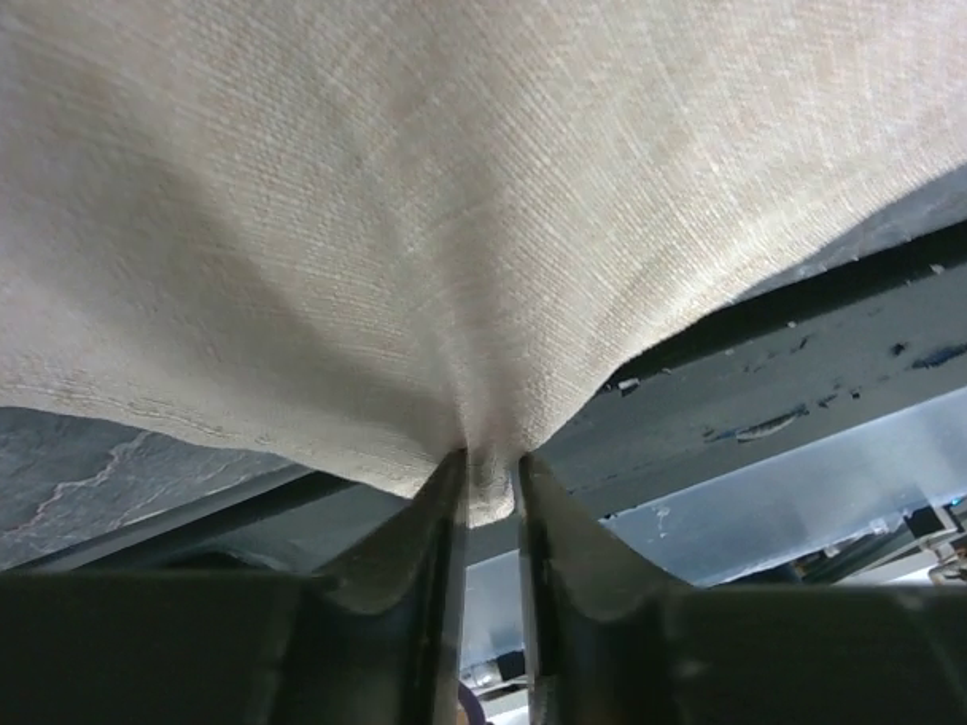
What's the distance between the gripper's fingertips and the cloth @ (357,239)? [metres] A rough figure will do. -> 0.07
